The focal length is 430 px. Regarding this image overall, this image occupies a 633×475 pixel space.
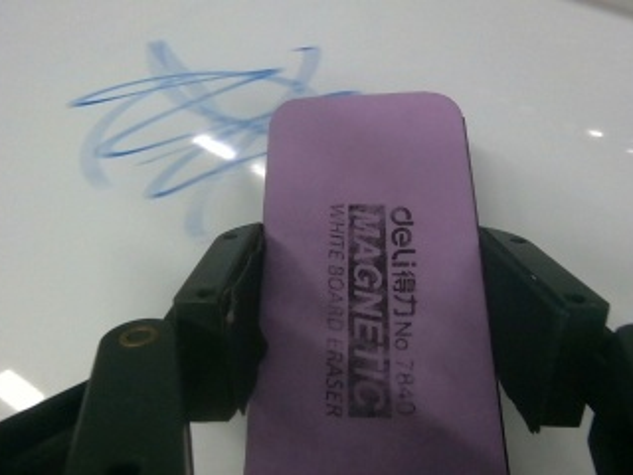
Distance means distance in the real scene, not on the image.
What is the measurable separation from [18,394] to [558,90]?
193 mm

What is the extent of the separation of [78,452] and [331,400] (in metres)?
0.045

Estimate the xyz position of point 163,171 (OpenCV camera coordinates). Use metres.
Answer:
(-0.051, -0.022, 0.143)

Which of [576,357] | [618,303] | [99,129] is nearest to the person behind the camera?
[576,357]

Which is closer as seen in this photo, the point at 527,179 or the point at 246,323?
the point at 246,323

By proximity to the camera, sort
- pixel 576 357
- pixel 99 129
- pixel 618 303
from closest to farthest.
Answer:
pixel 576 357 → pixel 618 303 → pixel 99 129

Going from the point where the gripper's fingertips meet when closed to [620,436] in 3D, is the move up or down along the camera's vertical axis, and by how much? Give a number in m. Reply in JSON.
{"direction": "down", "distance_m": 0.022}

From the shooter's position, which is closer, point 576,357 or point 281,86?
point 576,357

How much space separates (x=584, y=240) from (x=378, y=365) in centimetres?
8.5

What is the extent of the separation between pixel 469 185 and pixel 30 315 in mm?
128

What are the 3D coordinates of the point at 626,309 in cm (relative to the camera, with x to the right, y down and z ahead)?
(8.7, 2.0, 11.9)

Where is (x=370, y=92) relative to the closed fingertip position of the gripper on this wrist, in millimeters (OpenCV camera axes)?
(8, -57, 37)

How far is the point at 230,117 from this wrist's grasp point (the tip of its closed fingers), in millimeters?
73

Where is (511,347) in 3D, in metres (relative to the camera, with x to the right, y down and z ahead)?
(0.036, 0.020, 0.078)

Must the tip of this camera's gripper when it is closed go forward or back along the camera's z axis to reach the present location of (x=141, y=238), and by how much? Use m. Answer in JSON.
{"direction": "forward", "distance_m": 0.023}

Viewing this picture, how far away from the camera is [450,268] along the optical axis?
8.6 cm

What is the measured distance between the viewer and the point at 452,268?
86 mm

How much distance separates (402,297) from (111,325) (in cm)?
8.8

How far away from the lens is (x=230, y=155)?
0.472 ft

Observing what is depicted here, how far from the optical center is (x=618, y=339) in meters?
0.063

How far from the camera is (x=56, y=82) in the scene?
0.525 feet

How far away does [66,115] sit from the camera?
0.154 meters

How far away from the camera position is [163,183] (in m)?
0.142

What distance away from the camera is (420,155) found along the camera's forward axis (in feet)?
0.307

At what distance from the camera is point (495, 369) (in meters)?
0.082

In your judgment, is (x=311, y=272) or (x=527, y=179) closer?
(x=311, y=272)

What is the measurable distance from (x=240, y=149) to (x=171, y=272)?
0.151 feet
